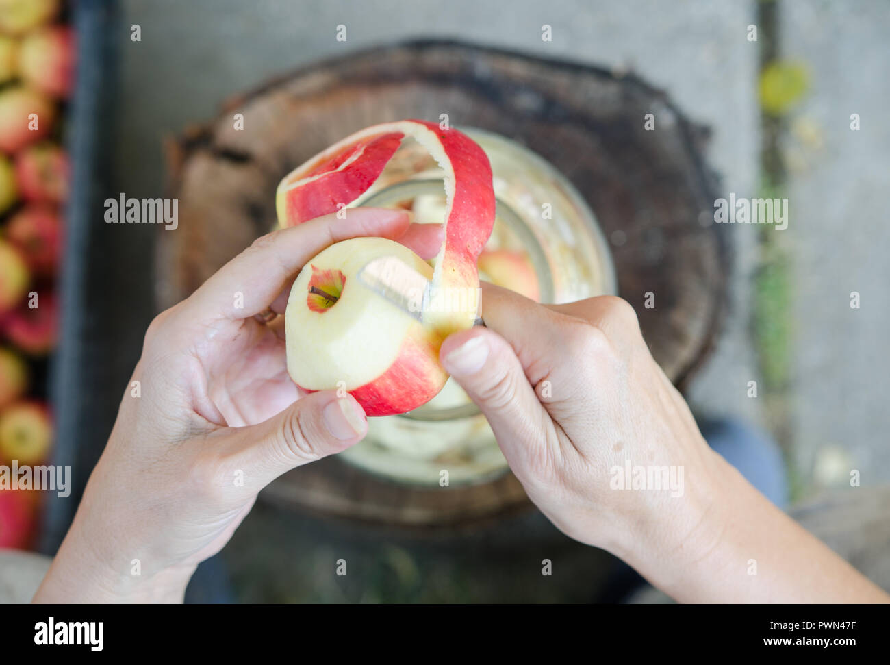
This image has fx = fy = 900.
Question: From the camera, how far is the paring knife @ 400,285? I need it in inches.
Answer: 14.4 in.

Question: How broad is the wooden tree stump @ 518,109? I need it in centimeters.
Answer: 31.9 cm.

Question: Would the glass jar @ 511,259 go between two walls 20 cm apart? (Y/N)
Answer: Y.

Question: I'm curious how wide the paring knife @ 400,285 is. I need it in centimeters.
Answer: 1.7 cm.

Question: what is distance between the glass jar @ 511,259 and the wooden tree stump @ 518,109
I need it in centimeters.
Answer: 9.5 cm.

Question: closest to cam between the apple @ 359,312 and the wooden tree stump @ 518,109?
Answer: The apple.

